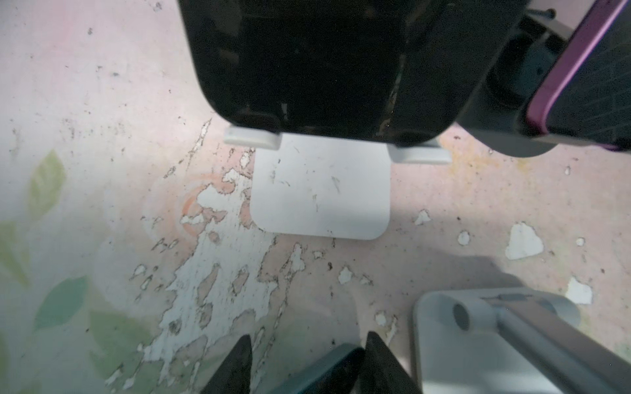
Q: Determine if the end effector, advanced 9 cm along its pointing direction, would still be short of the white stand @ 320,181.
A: nope
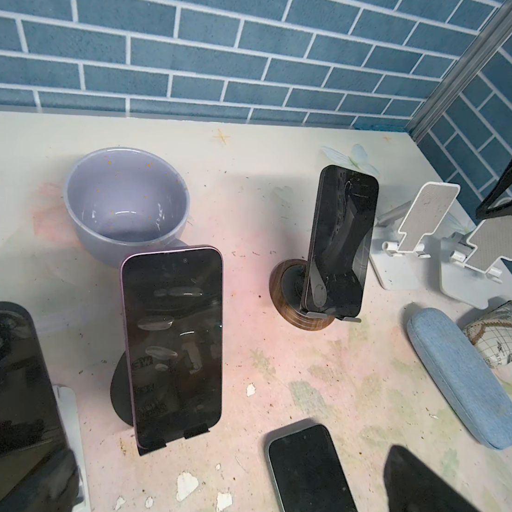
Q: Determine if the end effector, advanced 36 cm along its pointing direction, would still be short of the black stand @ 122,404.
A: nope
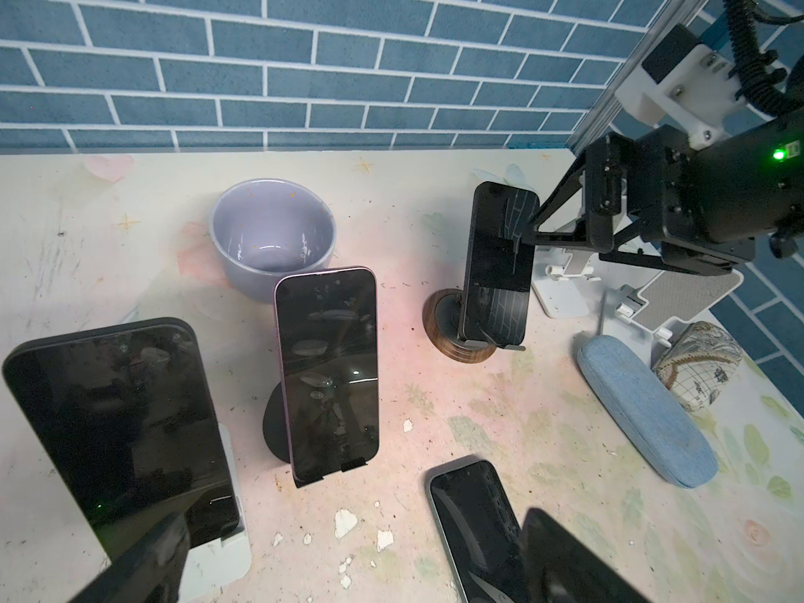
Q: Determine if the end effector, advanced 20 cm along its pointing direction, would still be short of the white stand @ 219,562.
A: nope
